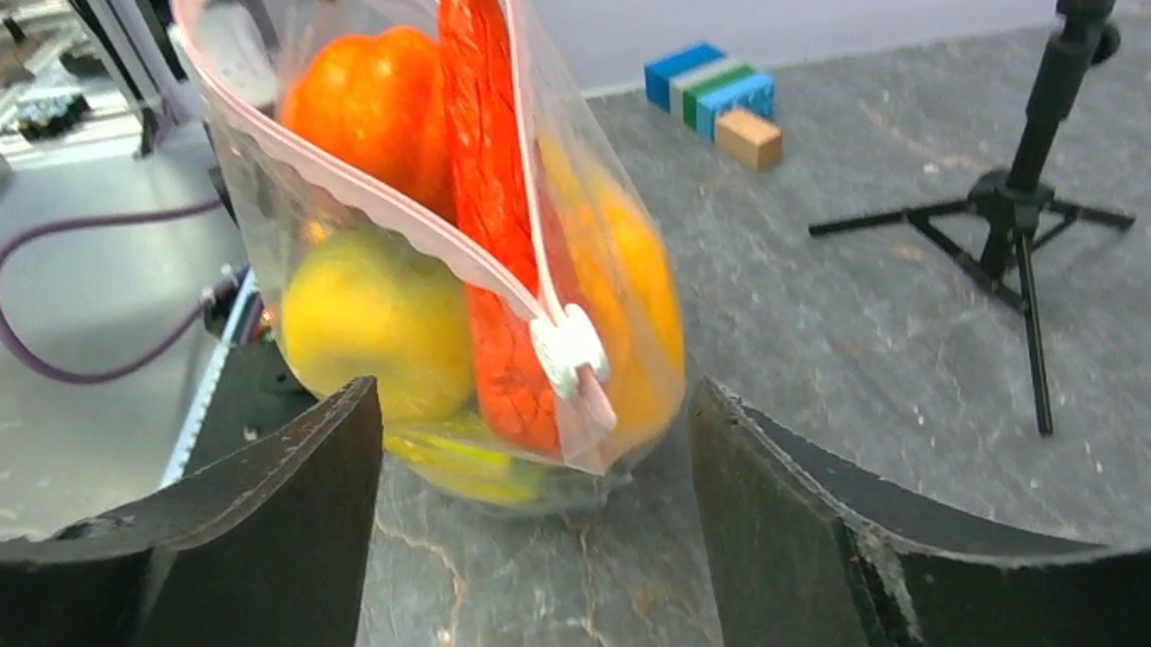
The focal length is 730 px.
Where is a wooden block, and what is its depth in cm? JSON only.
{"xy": [747, 135], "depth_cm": 54.5}
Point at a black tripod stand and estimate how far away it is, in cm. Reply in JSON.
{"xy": [1011, 198], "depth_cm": 37.9}
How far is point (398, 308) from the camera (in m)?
0.220
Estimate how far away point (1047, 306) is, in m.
0.417
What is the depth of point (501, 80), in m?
0.196
